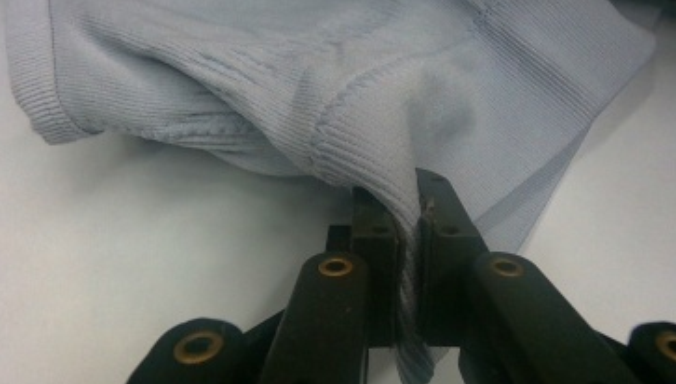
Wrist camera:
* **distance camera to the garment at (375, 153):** 9.3 cm
